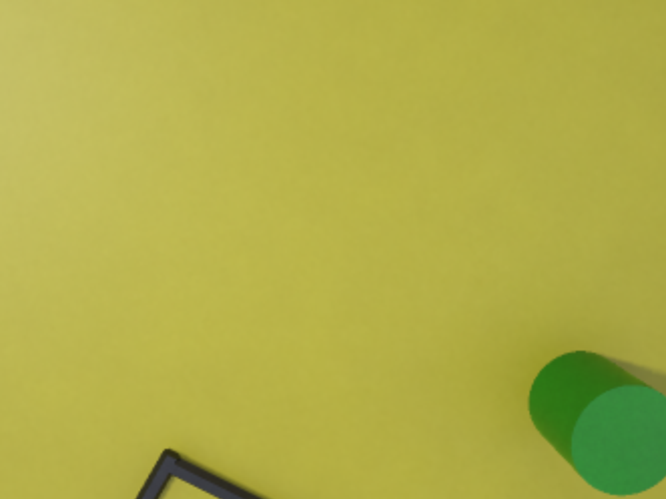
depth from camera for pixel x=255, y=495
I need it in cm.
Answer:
Approx. 18.2 centimeters.
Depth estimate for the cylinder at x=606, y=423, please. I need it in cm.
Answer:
Approx. 16.2 centimeters.
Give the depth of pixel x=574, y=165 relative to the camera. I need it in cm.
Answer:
Approx. 18.0 centimeters.
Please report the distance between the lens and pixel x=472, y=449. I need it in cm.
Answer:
Approx. 18.8 centimeters.
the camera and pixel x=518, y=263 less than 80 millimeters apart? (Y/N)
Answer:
N.
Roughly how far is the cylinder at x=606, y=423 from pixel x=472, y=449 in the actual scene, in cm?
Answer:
Approx. 3.7 centimeters.
